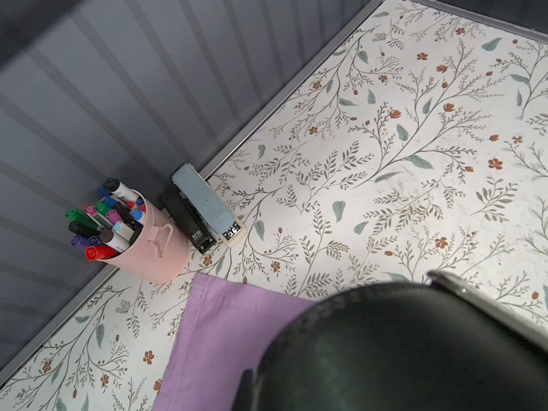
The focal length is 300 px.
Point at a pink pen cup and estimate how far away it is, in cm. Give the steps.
Location: (155, 257)
Opposite edges: (135, 274), (173, 222)
Size in the image = √((173 - 135)² + (274 - 222)²) = 64 px
Actual size ≈ 8.3 cm
Depth = focal length × actual size / size in the image = 300 × 8.3 / 64 = 38.9 cm
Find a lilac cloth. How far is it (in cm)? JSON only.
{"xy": [234, 317], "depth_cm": 40.7}
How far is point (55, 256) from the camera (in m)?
0.454
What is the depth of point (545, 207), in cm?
36.7
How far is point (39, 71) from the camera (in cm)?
32.2
